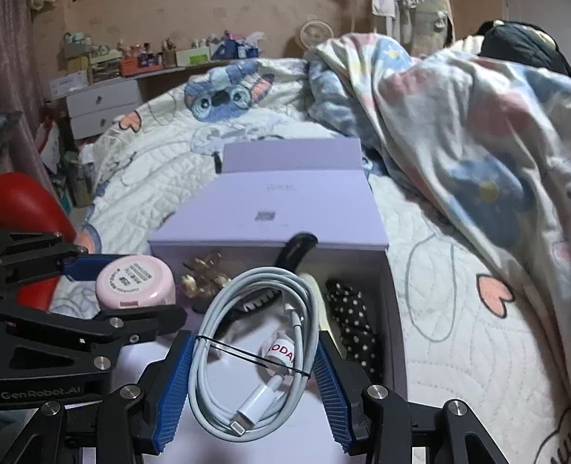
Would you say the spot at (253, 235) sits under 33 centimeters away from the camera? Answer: Yes.
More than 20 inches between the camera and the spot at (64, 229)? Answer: Yes.
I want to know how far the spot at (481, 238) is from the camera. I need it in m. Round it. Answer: 0.28 meters.
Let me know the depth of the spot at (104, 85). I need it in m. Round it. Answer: 1.06 meters.
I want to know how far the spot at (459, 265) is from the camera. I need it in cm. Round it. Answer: 27 centimeters.
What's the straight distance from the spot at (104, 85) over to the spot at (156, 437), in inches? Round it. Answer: 61 inches.
